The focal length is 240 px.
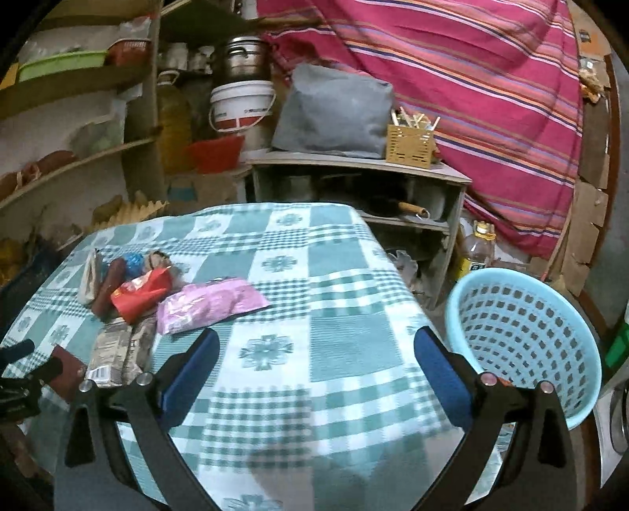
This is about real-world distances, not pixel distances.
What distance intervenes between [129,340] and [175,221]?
33.2cm

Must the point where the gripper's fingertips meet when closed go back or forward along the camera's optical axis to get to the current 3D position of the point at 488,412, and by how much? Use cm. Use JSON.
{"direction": "back", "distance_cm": 8.3}

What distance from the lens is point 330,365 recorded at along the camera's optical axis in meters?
0.194

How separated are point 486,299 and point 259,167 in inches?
31.56

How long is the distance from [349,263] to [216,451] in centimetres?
27.3

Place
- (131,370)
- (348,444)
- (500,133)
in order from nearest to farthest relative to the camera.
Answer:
(348,444) → (131,370) → (500,133)

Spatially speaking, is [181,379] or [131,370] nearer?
[181,379]

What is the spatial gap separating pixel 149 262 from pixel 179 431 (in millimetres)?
229

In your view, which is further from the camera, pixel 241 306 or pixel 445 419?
pixel 241 306

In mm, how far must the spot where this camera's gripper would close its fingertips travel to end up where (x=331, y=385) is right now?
83

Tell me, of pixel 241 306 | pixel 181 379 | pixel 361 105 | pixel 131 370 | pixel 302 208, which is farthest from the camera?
pixel 361 105

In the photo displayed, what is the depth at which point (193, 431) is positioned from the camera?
132mm

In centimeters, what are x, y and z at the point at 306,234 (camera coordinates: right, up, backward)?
(-1.5, 4.1, -41.6)

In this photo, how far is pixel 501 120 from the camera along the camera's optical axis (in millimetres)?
748

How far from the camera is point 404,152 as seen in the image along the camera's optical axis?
0.701 metres

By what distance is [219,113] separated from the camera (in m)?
0.869

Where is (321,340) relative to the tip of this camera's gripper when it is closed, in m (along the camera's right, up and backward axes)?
(0.004, -0.041, -0.091)

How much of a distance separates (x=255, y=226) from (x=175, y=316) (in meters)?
0.263

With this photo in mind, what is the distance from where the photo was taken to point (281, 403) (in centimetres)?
16.3

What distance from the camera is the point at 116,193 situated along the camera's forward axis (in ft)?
2.487

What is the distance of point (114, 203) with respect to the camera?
700 millimetres

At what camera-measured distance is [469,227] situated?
43.43 inches

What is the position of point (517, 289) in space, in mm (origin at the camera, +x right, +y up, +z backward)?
(306, -47, -269)

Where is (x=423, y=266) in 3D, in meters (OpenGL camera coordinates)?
(0.486, -0.038, -1.017)

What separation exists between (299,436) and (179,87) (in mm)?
1279

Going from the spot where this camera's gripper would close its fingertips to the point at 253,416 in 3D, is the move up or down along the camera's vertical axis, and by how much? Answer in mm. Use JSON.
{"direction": "down", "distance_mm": 84}

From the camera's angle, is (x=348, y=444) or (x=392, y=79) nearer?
(x=348, y=444)
